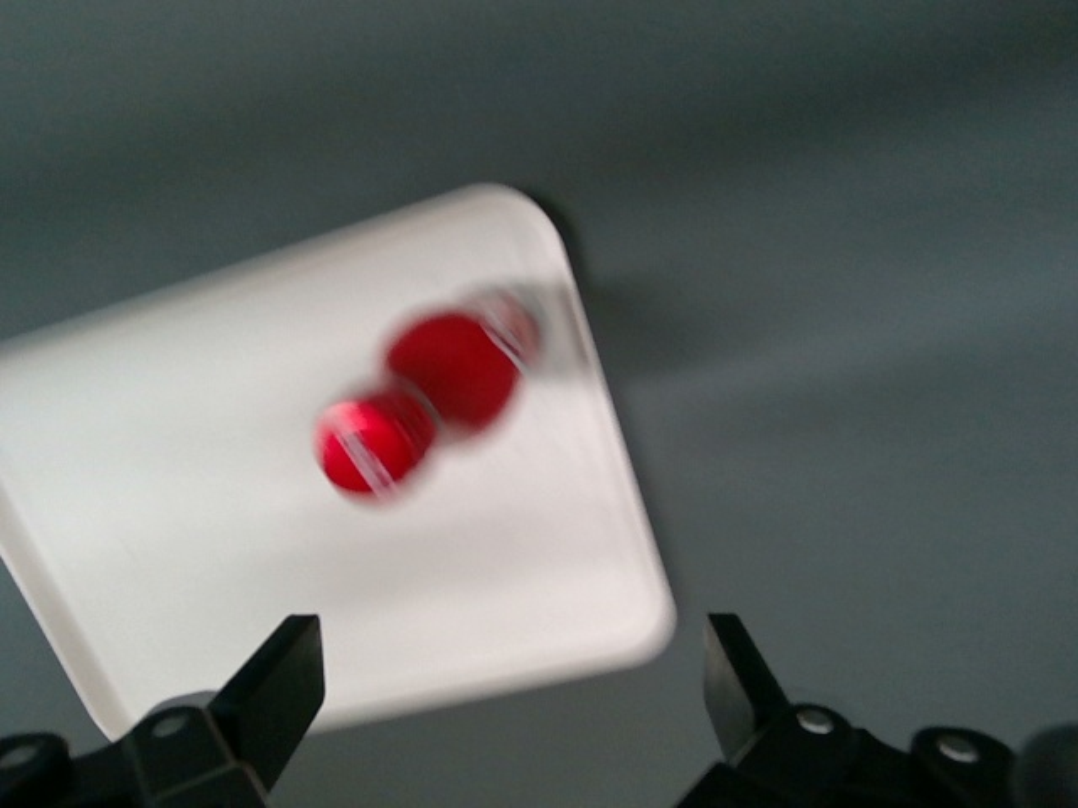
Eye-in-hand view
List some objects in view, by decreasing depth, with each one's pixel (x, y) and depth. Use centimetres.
white tray: [165, 504]; 37.2 cm
red plastic bottle: [450, 374]; 23.4 cm

